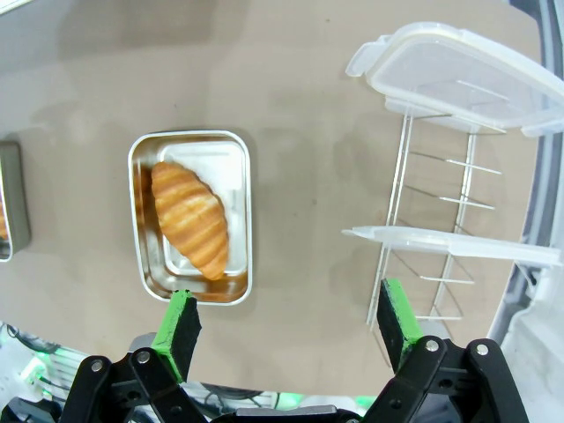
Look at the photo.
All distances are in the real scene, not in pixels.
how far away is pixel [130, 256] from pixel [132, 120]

That's roughly 17.5 centimetres.

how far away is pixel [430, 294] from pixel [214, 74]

That's roughly 38.1 centimetres.

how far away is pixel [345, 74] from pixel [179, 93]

That's roughly 18.8 centimetres.

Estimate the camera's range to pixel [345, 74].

The camera is 32.5 centimetres from pixel [345, 74].

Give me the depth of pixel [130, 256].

Looks like 38.9 centimetres.

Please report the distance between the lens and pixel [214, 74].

The camera is 32.9 centimetres from pixel [214, 74].

